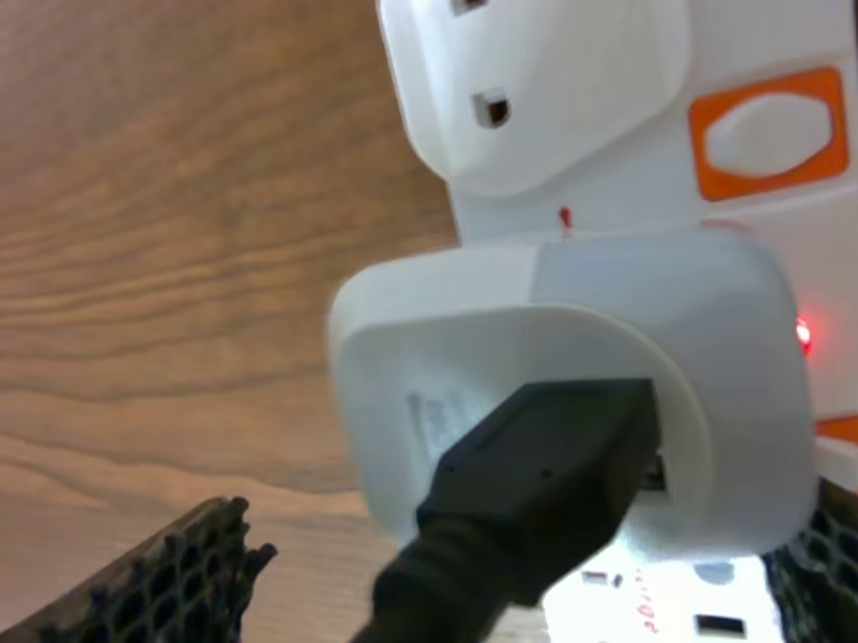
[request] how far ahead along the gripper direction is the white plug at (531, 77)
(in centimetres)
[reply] about 2.7 centimetres
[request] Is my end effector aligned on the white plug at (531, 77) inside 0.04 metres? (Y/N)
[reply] N
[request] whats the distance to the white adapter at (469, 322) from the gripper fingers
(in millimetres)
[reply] about 41 millimetres
